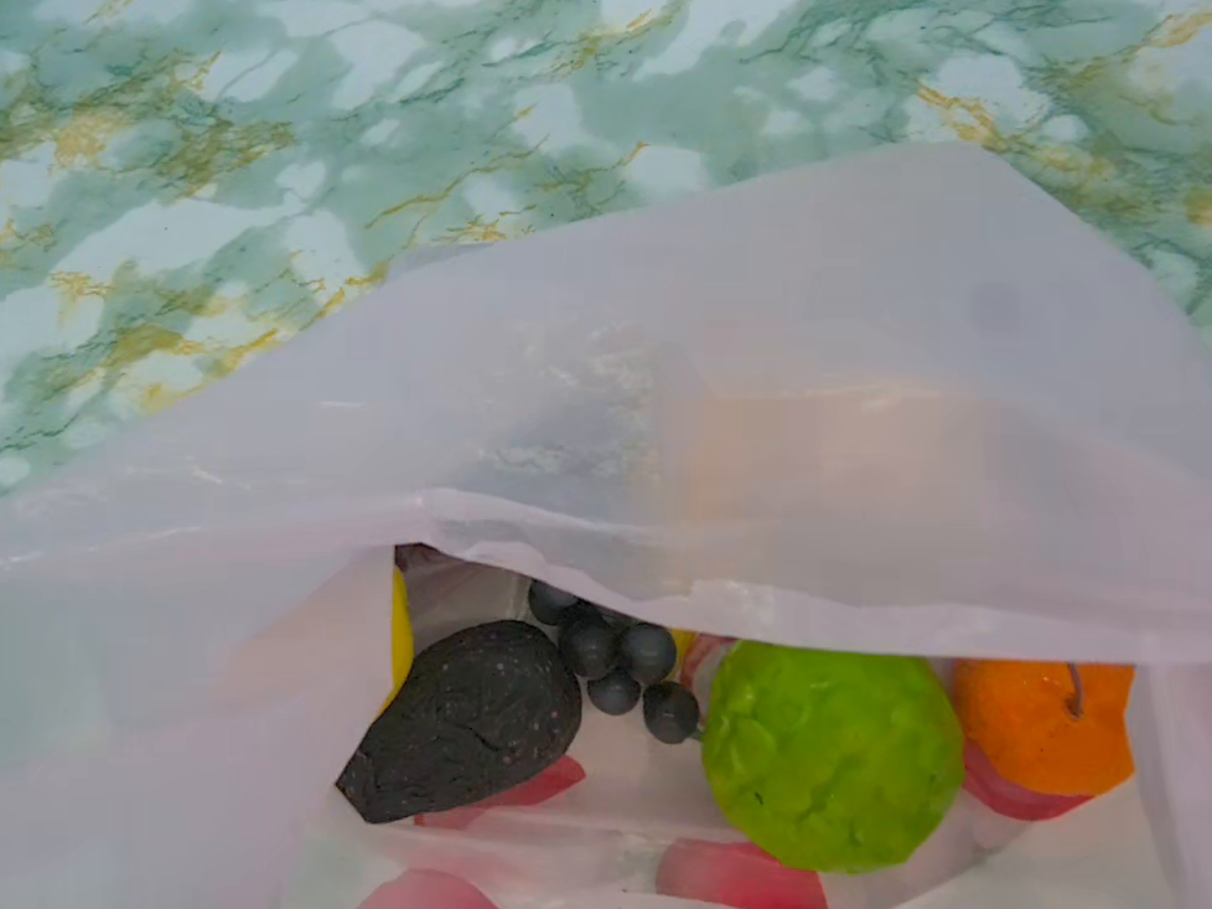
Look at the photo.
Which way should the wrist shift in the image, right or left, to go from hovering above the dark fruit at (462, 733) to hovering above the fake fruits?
right
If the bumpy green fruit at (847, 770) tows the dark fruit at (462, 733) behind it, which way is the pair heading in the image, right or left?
right
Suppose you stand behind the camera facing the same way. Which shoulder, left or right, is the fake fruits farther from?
left
